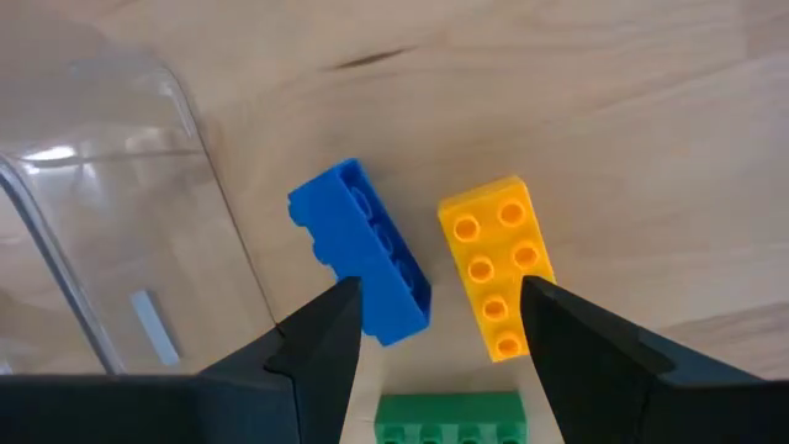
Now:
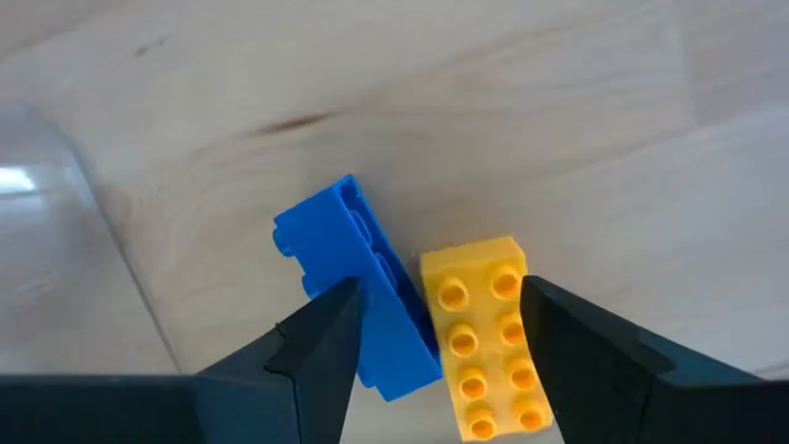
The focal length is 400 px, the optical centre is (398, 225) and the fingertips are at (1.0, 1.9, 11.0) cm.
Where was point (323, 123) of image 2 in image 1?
[387, 64]
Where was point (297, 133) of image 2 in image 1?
[364, 71]
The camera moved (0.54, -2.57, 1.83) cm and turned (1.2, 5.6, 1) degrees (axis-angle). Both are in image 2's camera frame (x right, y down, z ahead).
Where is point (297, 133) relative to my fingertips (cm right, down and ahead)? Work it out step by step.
Match in image 1: (364, 71)
Lens distortion: small
With the camera's turn undone = (364, 71) rotated by (-1.2, -5.6, -1) degrees = (322, 80)
Parallax in y = 80 - 133 = -53 px
Pixels from centre = 80 - 225 = -145 px
Depth = (focal length * move down - pixels from centre * move ahead) / parallax = (400 * (-2.57) - (-145) * 1.83) / (-53) = (-1028 - (-265.35)) / (-53) = -762.65 / (-53) = 14.4 cm
Right of the camera = (x - centre x) * depth / focal length = (297 - 398) * 14.4 / 400 = -3.6 cm
Down from the camera = (y - centre y) * depth / focal length = (133 - 225) * 14.4 / 400 = -3.3 cm
From the fingertips = (right, down, depth) - fingertips = (-3.6, -3.3, 14.4) - (1.0, 1.9, 11.0) = (-4.6, -5.2, 3.4) cm
Between the fingers? no
